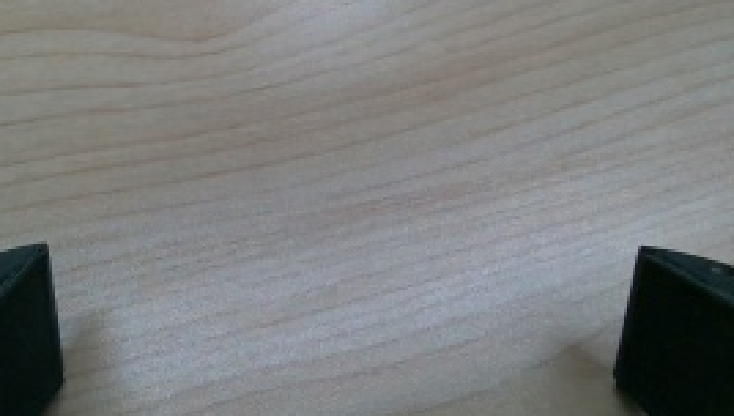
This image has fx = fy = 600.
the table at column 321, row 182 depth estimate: 11.6 cm
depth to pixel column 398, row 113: 12.6 cm
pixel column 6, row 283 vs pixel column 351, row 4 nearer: pixel column 6, row 283
